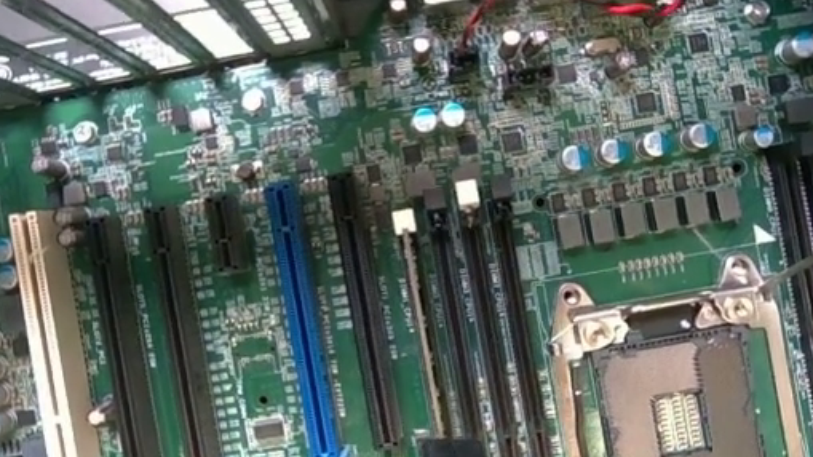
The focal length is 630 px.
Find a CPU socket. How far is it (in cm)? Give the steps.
Position in the image: (679, 417)
Opposite edges: (560, 432), (794, 395)
Span in the image = √((794 − 560)² + (432 − 395)²) = 237 px
Physical span ≈ 7.8 cm
Distance from the camera = focal length × physical span ÷ span in the image = 630 × 7.8 ÷ 237 = 20.7 cm
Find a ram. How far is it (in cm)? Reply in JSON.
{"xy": [420, 329], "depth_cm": 20.5}
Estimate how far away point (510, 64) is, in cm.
21.0
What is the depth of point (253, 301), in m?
0.21
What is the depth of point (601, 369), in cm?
20.7
